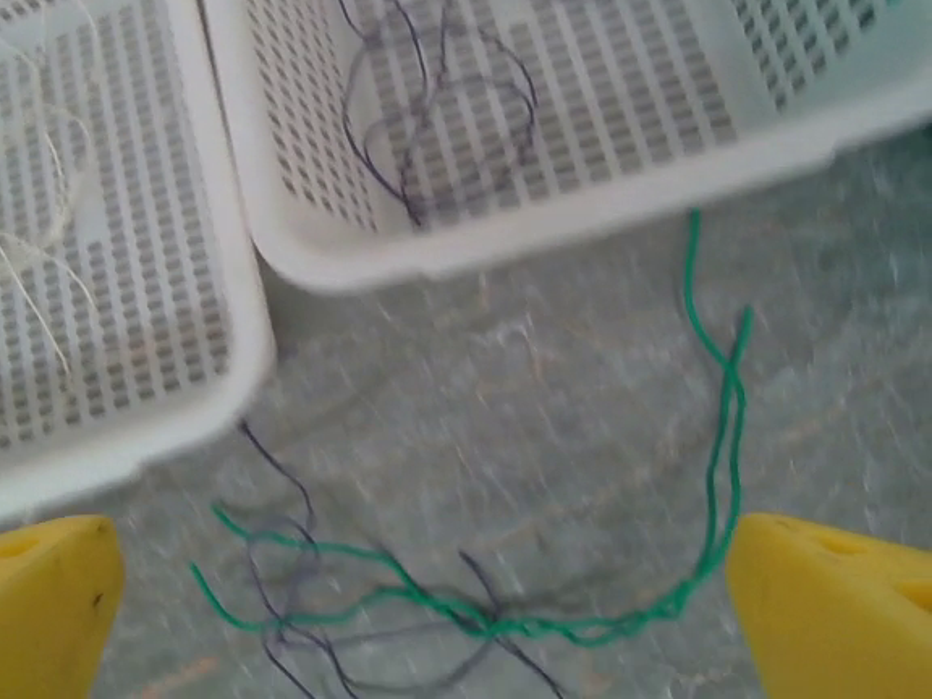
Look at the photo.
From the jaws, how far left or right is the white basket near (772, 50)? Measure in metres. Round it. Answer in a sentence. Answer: Lining my fingers up with the white basket near (772, 50) takes a sideways move of 0.16 metres to the right.
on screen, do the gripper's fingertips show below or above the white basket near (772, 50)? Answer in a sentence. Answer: In the picture, the gripper's fingertips are below the white basket near (772, 50).
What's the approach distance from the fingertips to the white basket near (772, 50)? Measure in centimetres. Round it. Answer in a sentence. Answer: In the pointing direction, the distance still to close between the jaws and the white basket near (772, 50) is 24 centimetres.
